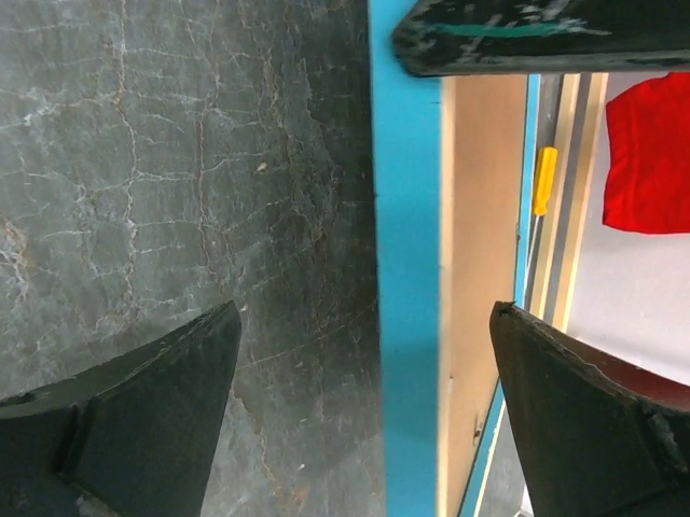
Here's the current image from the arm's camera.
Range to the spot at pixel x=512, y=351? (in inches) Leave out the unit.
4.9

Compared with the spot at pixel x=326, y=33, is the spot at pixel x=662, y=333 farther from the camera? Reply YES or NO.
YES

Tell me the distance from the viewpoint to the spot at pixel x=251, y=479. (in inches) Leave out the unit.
10.6

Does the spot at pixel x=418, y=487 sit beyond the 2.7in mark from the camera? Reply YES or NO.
YES

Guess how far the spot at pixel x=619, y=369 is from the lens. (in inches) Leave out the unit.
3.4

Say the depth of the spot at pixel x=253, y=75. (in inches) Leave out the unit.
8.7

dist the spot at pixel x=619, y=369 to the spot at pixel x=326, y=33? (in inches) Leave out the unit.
8.8

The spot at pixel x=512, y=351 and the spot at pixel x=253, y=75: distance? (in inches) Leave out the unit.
6.8

